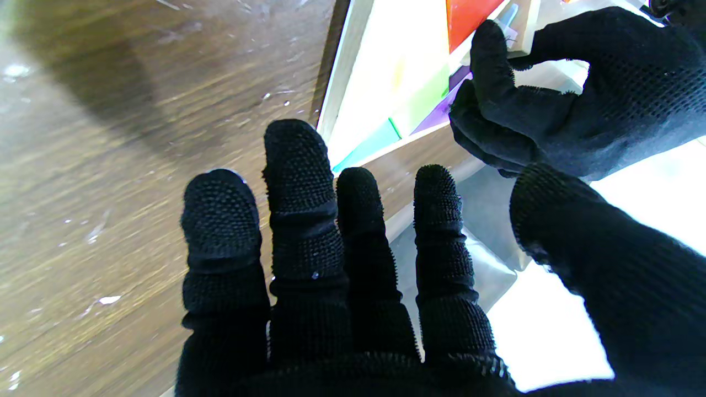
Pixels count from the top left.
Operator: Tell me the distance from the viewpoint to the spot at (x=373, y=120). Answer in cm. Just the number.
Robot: 18.1
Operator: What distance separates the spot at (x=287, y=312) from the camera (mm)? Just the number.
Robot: 72
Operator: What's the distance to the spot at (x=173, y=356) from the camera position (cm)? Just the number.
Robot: 27.6
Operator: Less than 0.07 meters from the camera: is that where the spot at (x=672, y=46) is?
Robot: No
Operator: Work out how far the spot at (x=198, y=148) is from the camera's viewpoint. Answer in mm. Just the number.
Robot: 117
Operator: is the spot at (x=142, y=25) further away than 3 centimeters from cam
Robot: Yes
